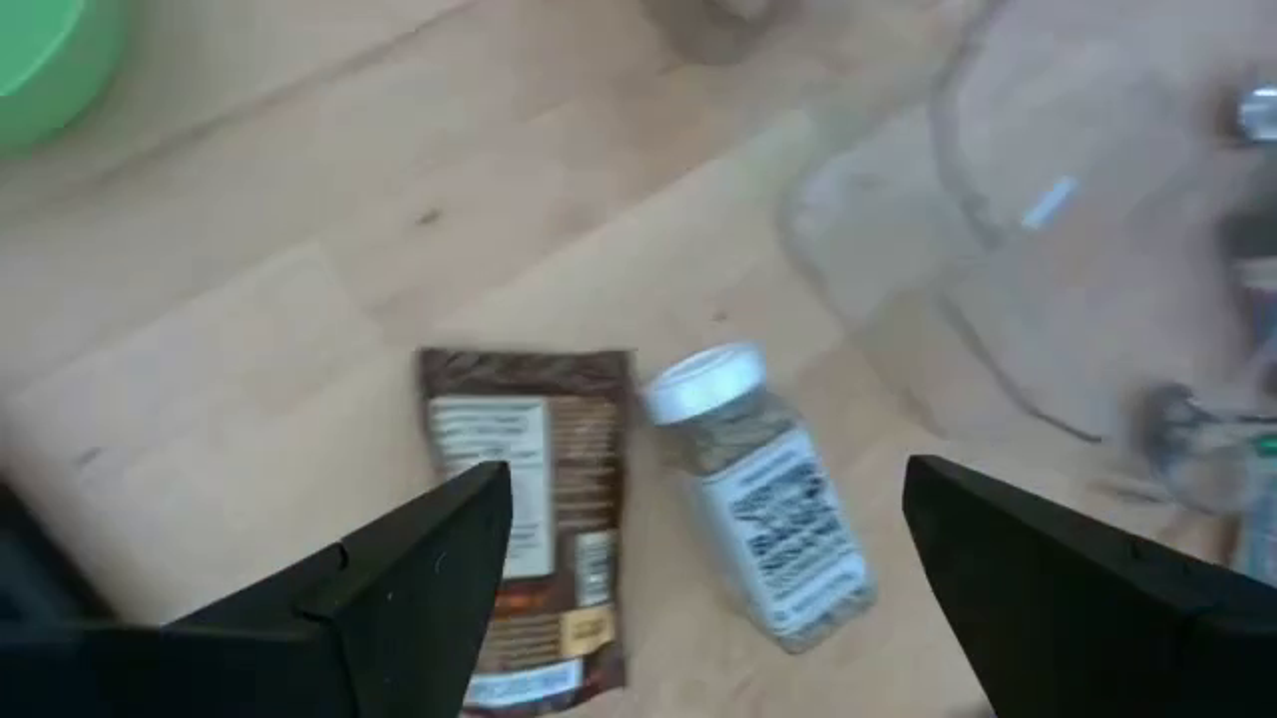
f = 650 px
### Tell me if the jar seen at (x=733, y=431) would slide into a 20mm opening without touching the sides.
no

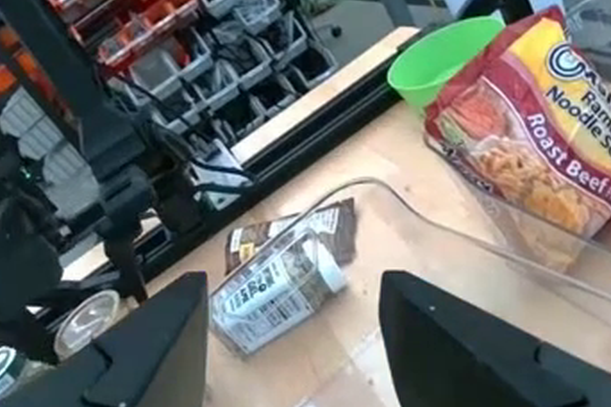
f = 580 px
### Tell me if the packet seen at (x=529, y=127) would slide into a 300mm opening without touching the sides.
yes

